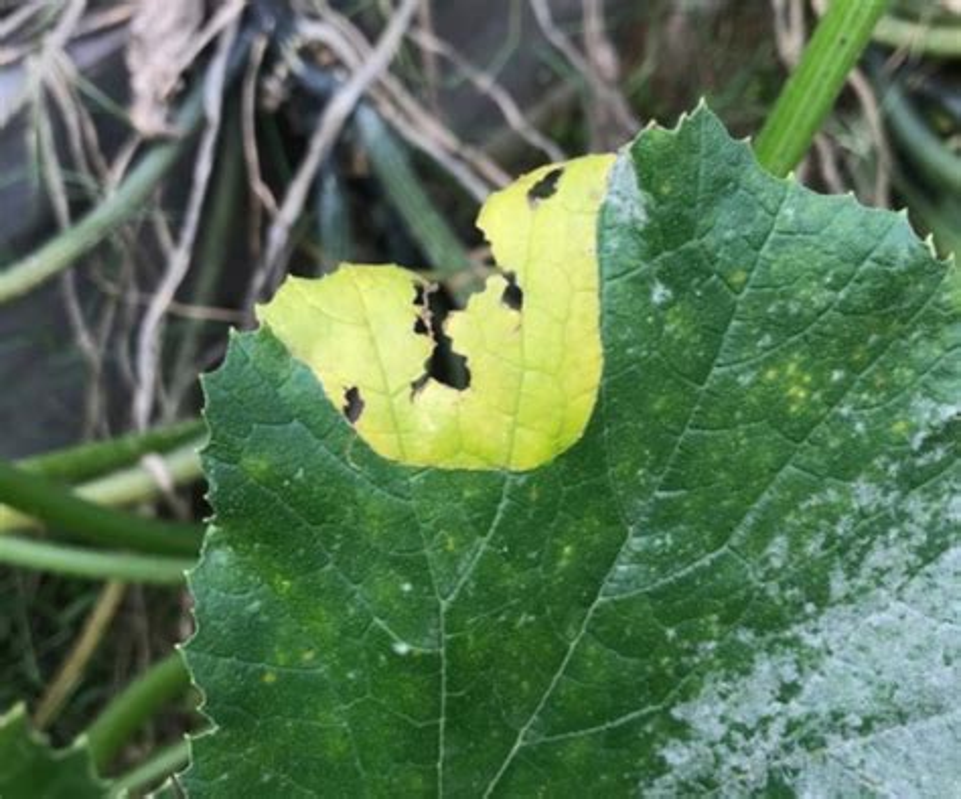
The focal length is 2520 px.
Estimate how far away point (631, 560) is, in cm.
47.0
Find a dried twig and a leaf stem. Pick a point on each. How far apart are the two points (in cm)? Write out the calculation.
Dried twig: at (185, 234), depth ≈ 66.3 cm
Leaf stem: at (80, 654), depth ≈ 71.8 cm
Gap across the image ≈ 12.2 cm
Depth gap = 71.8 − 66.3 = 5.5 cm
Distance = √(gap across the image² + depth gap²) = √(12.2² + 5.5²) = 13.4 cm
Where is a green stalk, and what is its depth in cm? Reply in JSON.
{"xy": [110, 453], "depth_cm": 64.9}
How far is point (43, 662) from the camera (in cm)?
73.5
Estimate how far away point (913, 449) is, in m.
0.466
